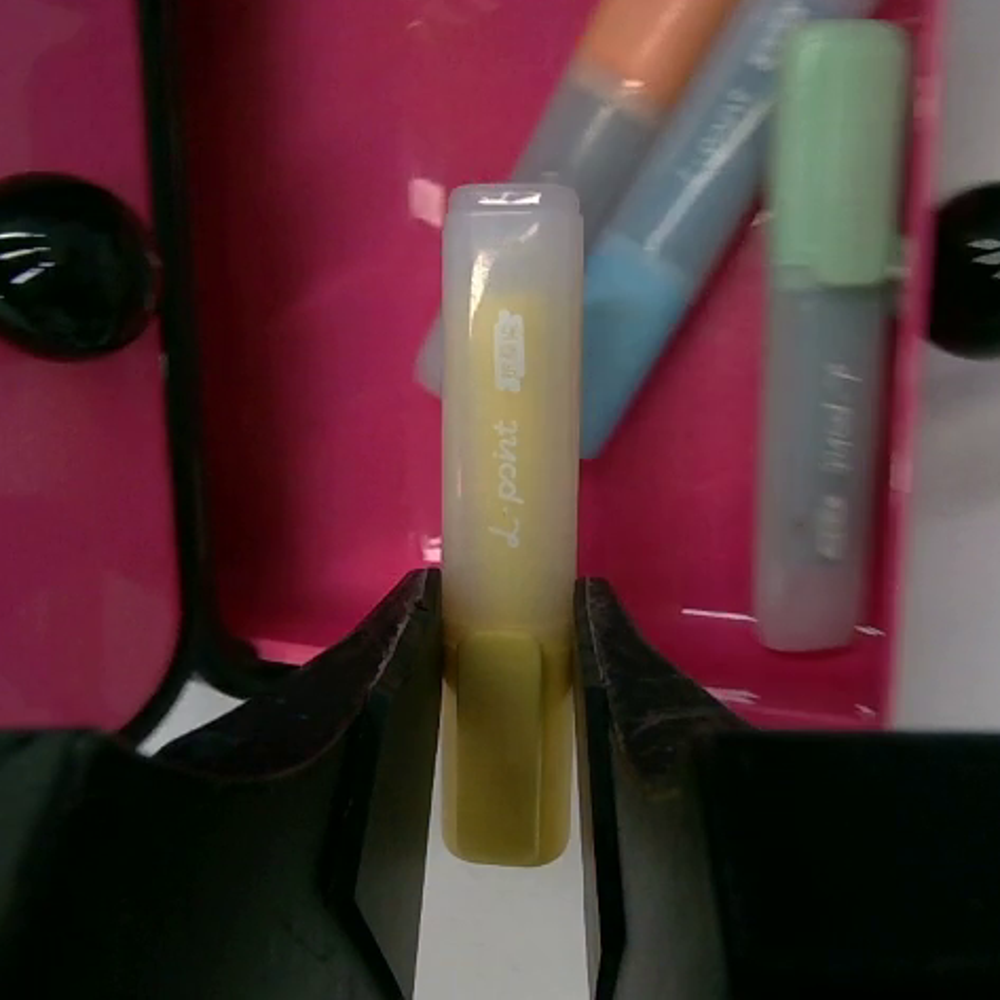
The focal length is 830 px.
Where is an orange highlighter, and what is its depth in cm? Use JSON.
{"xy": [650, 32], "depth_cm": 16.1}
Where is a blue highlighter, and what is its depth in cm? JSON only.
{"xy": [669, 233], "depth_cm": 16.6}
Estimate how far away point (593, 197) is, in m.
0.170
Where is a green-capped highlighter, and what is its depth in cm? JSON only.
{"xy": [842, 68], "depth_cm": 14.0}
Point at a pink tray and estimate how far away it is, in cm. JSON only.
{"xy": [349, 102], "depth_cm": 20.1}
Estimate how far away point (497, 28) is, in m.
0.188
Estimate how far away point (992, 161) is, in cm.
19.2
